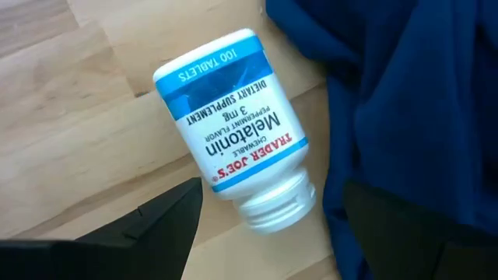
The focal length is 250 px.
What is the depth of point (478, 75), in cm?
7.8
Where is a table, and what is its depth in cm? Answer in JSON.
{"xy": [93, 109], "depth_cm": 13.1}
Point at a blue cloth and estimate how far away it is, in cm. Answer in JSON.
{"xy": [412, 101], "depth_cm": 9.2}
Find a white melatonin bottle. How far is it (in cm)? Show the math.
Position in the image: (237, 127)
Endpoints: (199, 46), (289, 226)
Size in pixels = √((289 - 199)² + (226 - 46)²) = 201 px
Physical size ≈ 8.3 cm
Distance from the camera = focal length × physical size / size in pixels = 250 × 8.3 / 201 = 10.3 cm
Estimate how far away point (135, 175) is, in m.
0.136
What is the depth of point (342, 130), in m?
0.137
